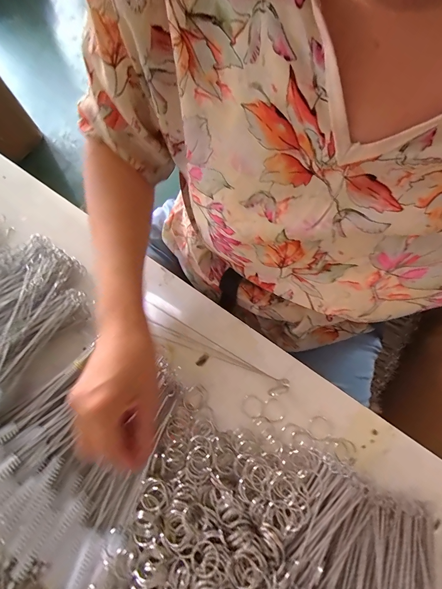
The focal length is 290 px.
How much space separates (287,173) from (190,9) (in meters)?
0.103

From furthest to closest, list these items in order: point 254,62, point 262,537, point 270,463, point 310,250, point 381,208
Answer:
point 270,463
point 262,537
point 310,250
point 381,208
point 254,62

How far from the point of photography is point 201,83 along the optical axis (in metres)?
0.179

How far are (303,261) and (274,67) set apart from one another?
0.419 ft

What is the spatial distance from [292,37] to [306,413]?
326 millimetres

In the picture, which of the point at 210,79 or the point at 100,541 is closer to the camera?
the point at 210,79

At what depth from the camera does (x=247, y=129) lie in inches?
7.20

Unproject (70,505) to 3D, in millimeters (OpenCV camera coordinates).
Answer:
(-144, 202, 275)

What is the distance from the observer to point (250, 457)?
29.8cm

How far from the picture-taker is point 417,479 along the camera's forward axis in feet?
0.979

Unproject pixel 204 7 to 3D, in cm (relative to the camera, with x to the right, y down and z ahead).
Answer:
(-0.9, -15.8, 15.8)

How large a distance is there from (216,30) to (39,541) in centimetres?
41.5

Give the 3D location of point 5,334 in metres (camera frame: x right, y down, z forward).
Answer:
(-0.231, 0.043, 0.308)

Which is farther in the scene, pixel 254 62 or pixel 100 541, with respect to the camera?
pixel 100 541

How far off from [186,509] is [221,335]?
0.603ft

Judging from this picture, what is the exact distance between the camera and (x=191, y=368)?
346 mm

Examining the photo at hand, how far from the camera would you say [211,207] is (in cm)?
23.8

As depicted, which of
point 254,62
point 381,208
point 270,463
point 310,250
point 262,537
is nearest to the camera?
point 254,62

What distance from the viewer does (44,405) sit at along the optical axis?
0.975 feet

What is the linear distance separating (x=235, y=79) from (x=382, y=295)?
184mm

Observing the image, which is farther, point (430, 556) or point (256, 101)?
point (430, 556)

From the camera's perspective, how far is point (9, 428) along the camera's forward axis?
28.1 cm

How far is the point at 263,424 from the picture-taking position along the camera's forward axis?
323 mm
